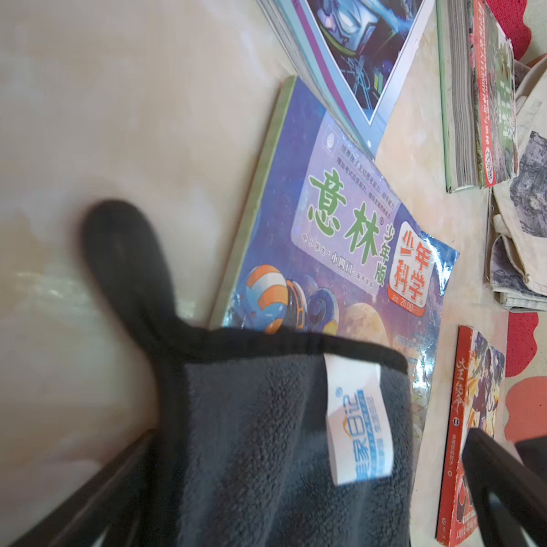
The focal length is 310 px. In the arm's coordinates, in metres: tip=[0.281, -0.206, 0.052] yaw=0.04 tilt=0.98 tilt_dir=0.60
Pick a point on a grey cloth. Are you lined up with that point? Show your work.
Grey cloth: at (261, 494)
Where the gripper would land if lowered vertically: (277, 424)
Error right in the picture ≈ -0.009 m
Error up in the picture ≈ -0.018 m
Picture right, in the arm's axes = (cos(yaw), sin(yaw)) = (cos(0.04), sin(0.04)) = (0.999, 0.040)
Picture up, in the arm's axes = (-sin(yaw), cos(yaw)) = (-0.040, 0.999)
Move = error right × picture right + error up × picture up = -0.009 × (0.999, 0.040) + (-0.018) × (-0.040, 0.999) = (-0.008, -0.018) m
Target = tip + move = (0.281, -0.206) + (-0.008, -0.018) = (0.273, -0.224) m
Distance to move = √((-0.008)² + (-0.018)²) = 0.01970 m
Lined up (within 0.02 m)? 0.01970 < 0.02, so yes
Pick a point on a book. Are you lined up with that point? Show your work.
Book: at (337, 266)
Where the gripper would land if lowered vertically: (277, 424)
Error right in the picture ≈ 0.056 m
Error up in the picture ≈ 0.051 m
Picture right, in the arm's axes = (cos(yaw), sin(yaw)) = (cos(0.04), sin(0.04)) = (0.999, 0.040)
Picture up, in the arm's axes = (-sin(yaw), cos(yaw)) = (-0.040, 0.999)
Move = error right × picture right + error up × picture up = 0.056 × (0.999, 0.040) + 0.051 × (-0.040, 0.999) = (0.054, 0.053) m
Target = tip + move = (0.281, -0.206) + (0.054, 0.053) = (0.335, -0.153) m
Distance to move = √(0.054² + 0.053²) = 0.076 m
Lined up (within 0.02 m)? 0.076 ≥ 0.02, so no
